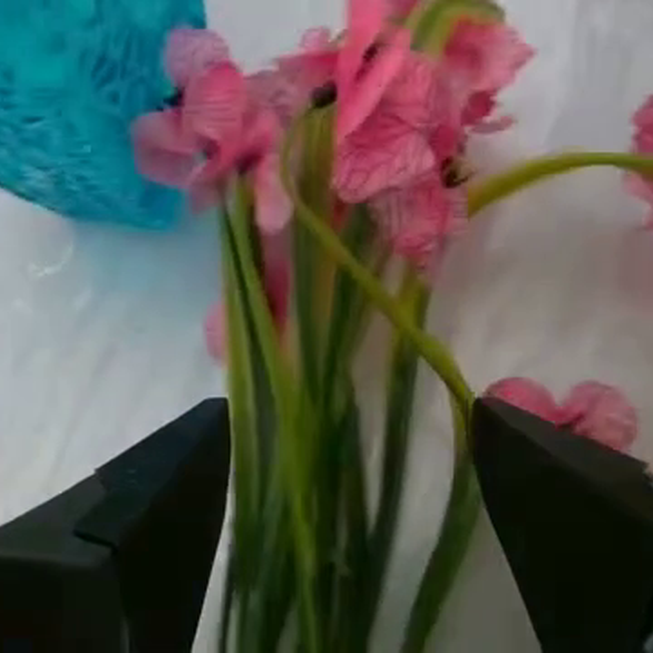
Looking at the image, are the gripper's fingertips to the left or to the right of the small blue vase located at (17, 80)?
right

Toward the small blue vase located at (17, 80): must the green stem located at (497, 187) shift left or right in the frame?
left

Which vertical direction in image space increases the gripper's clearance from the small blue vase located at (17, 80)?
down

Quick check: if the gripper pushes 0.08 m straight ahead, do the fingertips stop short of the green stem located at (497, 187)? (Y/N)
N

